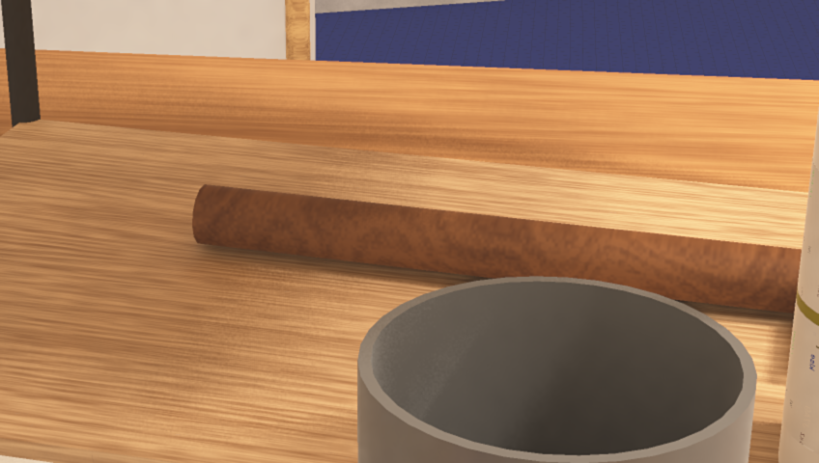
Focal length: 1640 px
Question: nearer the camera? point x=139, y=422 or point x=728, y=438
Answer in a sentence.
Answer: Out of point x=139, y=422 and point x=728, y=438, closest to the camera is point x=728, y=438.

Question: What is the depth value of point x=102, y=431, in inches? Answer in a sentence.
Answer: The camera sees point x=102, y=431 at a depth of 21.1 inches.

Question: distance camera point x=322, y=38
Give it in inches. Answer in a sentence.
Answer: Point x=322, y=38 lies at roughly 155.9 inches from the camera.

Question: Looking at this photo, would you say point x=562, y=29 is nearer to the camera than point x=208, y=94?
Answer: No.

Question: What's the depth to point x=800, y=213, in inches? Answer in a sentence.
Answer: The range from the camera to point x=800, y=213 is 28.1 inches.

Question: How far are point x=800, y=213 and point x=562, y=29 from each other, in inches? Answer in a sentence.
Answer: The distance from point x=800, y=213 to point x=562, y=29 is 133.1 inches.

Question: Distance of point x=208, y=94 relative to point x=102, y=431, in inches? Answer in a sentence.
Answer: The real-world distance between point x=102, y=431 and point x=208, y=94 is approximately 14.6 inches.

